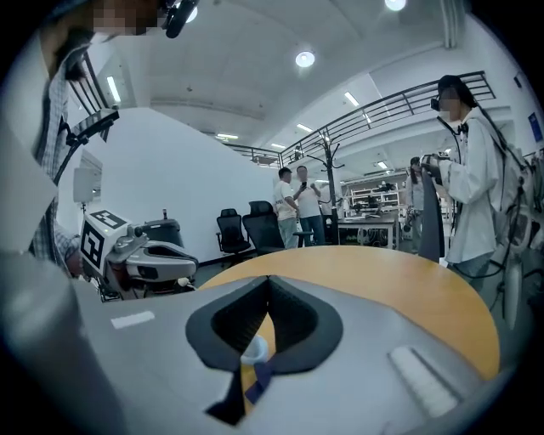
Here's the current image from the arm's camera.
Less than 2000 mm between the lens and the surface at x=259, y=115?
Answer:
No.
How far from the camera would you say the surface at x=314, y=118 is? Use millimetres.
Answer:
3968 mm.
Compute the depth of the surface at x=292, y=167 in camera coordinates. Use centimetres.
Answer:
402.9 cm.
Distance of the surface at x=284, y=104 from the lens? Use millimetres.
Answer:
3338 mm.
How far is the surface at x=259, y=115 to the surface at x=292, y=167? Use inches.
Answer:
89.5 in.
